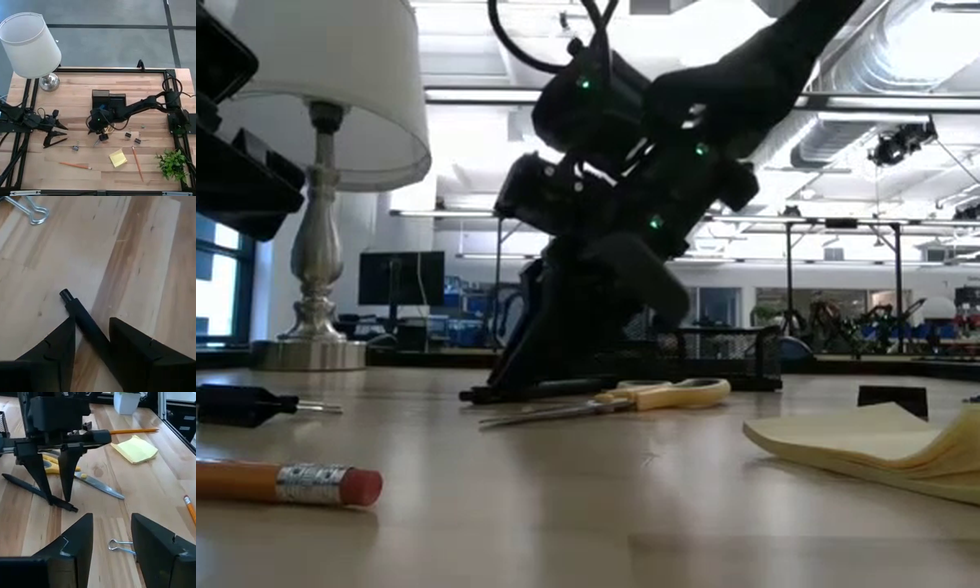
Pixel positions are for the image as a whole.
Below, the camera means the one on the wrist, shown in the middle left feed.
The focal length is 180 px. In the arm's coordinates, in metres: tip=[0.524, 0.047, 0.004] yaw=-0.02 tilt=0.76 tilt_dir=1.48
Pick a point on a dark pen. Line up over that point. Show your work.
Dark pen: pixel (83, 322)
Where the gripper would land: (95, 324)
Offset right in the image ≈ -0.007 m
Offset up in the image ≈ 0.002 m
Image right, in the arm's axes = (cos(yaw), sin(yaw)) = (cos(-0.02), sin(-0.02)) = (1.000, -0.020)
Image up, in the arm's axes = (-sin(yaw), cos(yaw)) = (0.020, 1.000)
Move = offset right × image right + offset up × image up = -0.007 × (1.000, -0.020) + 0.002 × (0.020, 1.000) = (-0.007, 0.002) m
Goal = tip + move = (0.524, 0.047) + (-0.007, 0.002) = (0.517, 0.049) m
Distance to move = √((-0.007)² + 0.002²) = 0.007 m
Lined up already (within 0.02 m)? 0.007 < 0.02, so yes
